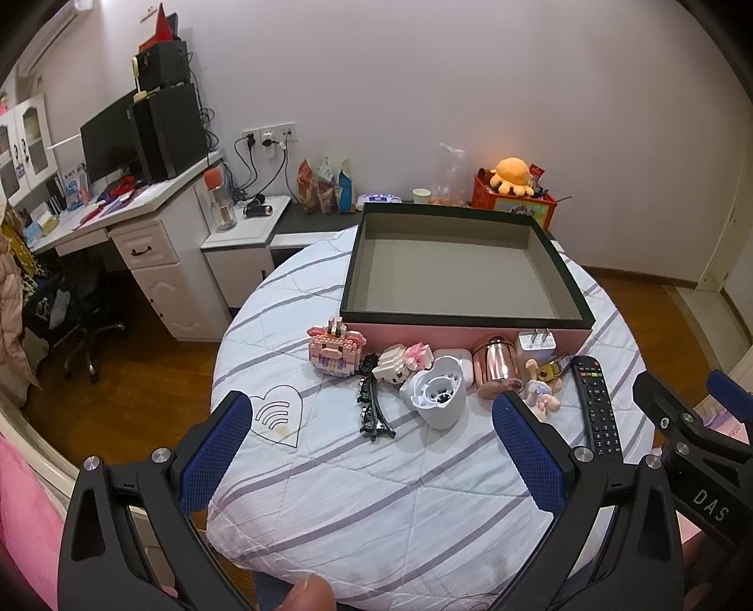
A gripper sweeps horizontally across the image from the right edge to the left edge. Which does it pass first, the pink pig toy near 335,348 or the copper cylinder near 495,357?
the copper cylinder
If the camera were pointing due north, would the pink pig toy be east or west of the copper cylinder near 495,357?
west
